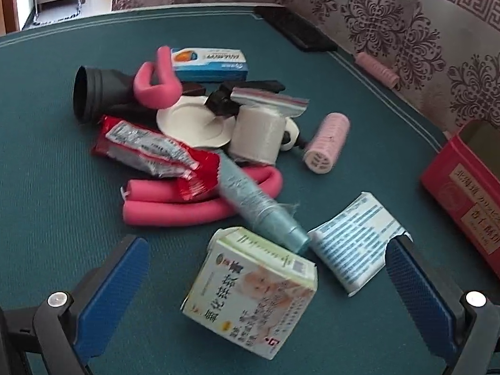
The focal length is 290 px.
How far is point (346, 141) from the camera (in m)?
0.299
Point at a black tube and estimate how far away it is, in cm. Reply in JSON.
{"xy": [98, 96], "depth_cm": 20.6}
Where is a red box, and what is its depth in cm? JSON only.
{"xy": [495, 213], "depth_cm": 19.8}
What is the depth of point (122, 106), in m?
0.227
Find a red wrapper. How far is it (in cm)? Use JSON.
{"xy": [153, 148], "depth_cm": 18.5}
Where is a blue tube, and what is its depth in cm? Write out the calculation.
Position in the image: (257, 199)
Opposite edges: (245, 221), (268, 195)
Apparent size = √((268 - 245)² + (221 - 195)²) = 35 px
True size ≈ 2.2 cm
Distance = focal length · true size / apparent size = 290 · 2.2 / 35 = 18.2 cm
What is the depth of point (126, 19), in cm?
38.9
